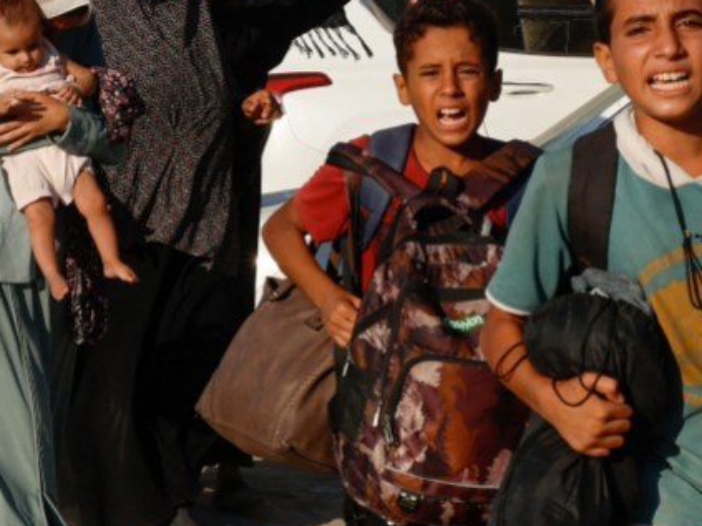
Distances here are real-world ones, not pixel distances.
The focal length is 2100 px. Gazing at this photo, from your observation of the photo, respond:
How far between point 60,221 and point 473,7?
5.26ft

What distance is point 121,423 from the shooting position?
6.24m

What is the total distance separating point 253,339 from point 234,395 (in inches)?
4.7

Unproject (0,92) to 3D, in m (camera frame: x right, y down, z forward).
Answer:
(-0.82, -0.40, 4.93)

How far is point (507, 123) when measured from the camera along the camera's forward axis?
8.57m

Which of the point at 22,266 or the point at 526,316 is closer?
the point at 526,316

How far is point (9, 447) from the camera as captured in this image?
16.7ft

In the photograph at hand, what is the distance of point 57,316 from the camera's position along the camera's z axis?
17.4 feet

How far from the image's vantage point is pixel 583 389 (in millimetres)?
2993

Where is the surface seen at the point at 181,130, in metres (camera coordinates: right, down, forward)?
(-0.50, -0.39, 6.16)

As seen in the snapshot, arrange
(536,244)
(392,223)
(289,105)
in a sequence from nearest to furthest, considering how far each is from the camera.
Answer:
1. (536,244)
2. (392,223)
3. (289,105)

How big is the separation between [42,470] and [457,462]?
191 centimetres

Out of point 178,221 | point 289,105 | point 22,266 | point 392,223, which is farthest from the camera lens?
point 289,105

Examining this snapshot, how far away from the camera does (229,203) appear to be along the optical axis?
20.7 ft

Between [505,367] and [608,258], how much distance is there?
0.23m

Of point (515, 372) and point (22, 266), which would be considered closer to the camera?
point (515, 372)

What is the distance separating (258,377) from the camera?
161 inches

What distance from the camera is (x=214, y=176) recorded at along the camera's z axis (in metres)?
6.24

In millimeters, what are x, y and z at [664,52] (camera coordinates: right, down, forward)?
(463, -311, 3107)

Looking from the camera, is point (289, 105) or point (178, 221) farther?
point (289, 105)

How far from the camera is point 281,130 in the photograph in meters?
8.14

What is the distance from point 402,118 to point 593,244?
5.15 metres

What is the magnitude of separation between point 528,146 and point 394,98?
14.7 feet
